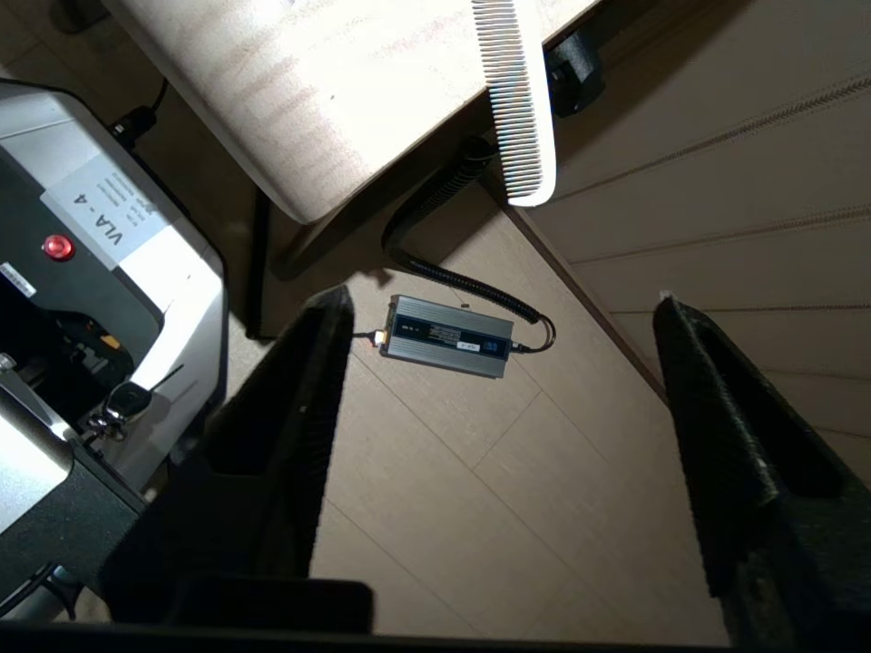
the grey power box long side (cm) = 23
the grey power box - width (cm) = 11
